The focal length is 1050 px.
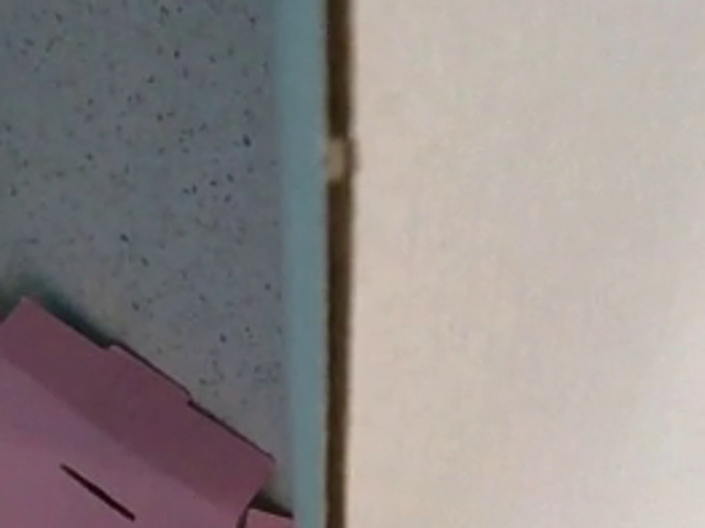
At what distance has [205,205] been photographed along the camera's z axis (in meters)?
0.335

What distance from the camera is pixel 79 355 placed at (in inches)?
15.43

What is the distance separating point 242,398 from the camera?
35.9 cm

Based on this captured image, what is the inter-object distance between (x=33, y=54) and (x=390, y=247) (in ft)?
1.037

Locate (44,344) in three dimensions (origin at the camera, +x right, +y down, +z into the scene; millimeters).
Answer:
(-117, 31, 395)

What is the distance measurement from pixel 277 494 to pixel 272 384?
4.4cm

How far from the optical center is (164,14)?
316 mm

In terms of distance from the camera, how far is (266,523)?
1.172 ft

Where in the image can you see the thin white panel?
[625,223]

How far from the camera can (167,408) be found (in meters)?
0.377

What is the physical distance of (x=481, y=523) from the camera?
10.7 centimetres

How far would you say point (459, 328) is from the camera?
0.091 meters

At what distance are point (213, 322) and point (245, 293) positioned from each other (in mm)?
25

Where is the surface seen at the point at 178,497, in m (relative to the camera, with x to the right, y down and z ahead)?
(-0.062, 0.083, 0.364)
